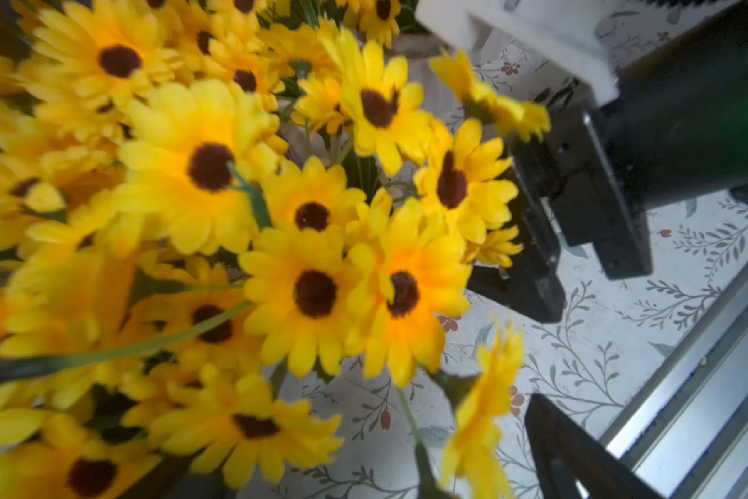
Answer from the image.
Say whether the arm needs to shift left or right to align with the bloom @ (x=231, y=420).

left

